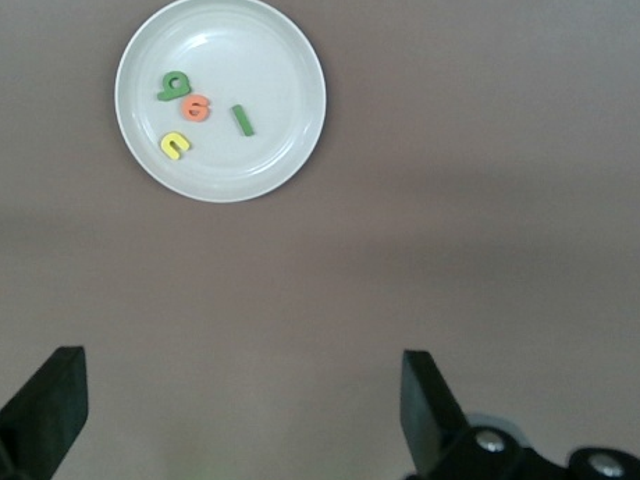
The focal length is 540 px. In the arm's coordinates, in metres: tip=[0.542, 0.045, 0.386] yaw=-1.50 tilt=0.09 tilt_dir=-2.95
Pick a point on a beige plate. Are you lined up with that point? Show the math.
Beige plate: at (253, 53)
Going straight down, the gripper lands at: (265, 146)
Gap right in the image ≈ -0.010 m
Gap up in the image ≈ 0.092 m
Image right, in the arm's axes = (cos(yaw), sin(yaw)) = (cos(-1.50), sin(-1.50)) = (0.071, -0.997)
Image up, in the arm's axes = (-sin(yaw), cos(yaw)) = (0.997, 0.071)
Move = gap right × image right + gap up × image up = -0.010 × (0.071, -0.997) + 0.092 × (0.997, 0.071) = (0.091, 0.017) m
Target = tip + move = (0.542, 0.045) + (0.091, 0.017) = (0.633, 0.062) m
Distance to move = √(0.091² + 0.017²) = 0.093 m
Lined up (within 0.02 m)? 0.093 ≥ 0.02, so no
